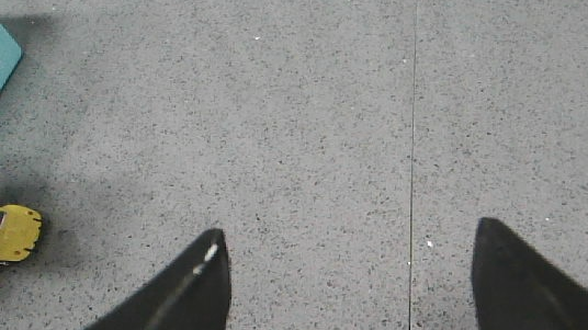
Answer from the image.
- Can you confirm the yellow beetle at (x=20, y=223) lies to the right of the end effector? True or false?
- False
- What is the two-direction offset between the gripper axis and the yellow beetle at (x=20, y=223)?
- It's 0.261 meters to the left and 0.156 meters down.
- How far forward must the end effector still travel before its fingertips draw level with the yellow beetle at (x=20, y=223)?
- 0.269 meters more.
